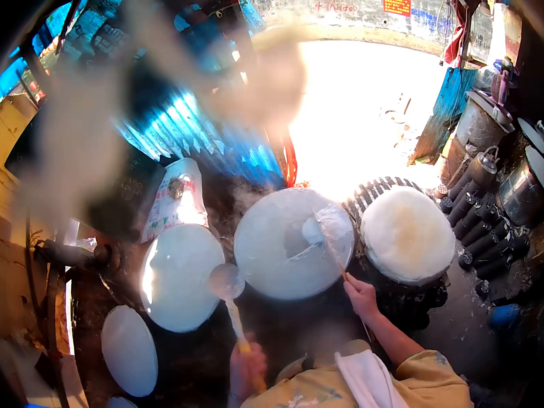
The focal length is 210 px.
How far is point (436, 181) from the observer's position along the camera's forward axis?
1.272 meters

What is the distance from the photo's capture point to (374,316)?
36.0 centimetres

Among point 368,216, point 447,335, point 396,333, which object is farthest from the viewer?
point 447,335

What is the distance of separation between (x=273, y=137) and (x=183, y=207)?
0.587 m

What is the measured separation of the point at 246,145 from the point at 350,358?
105.8 centimetres

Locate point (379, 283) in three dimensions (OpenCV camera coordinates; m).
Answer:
(0.363, 0.265, 0.604)

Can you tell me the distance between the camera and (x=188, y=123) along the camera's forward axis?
919 mm

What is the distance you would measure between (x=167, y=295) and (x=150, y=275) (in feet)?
0.379

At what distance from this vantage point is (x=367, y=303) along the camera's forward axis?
0.387m

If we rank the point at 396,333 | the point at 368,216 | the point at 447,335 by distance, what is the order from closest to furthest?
the point at 396,333 < the point at 368,216 < the point at 447,335

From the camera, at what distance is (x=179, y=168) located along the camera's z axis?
103.3 centimetres

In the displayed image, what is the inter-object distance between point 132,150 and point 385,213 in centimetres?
117.4

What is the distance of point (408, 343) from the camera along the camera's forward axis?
11.38 inches

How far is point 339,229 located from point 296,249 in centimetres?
14.2

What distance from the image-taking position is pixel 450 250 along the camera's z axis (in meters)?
0.504

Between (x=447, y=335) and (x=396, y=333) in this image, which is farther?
(x=447, y=335)

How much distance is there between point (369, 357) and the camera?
0.270 metres

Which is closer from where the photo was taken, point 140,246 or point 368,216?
point 368,216

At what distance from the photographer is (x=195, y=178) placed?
1044 millimetres

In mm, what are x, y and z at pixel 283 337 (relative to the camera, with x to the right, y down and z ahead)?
(47, 607, 812)

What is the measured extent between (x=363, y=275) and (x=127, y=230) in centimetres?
103.3

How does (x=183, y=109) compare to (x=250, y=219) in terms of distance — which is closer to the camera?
(x=250, y=219)

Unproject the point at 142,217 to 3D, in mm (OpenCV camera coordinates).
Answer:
(-644, 59, 892)
